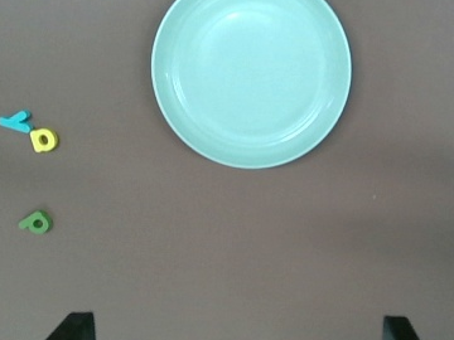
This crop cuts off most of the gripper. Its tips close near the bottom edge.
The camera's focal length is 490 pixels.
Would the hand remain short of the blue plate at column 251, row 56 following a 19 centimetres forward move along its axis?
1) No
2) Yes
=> 2
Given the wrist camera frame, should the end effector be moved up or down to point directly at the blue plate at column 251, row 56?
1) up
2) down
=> 1
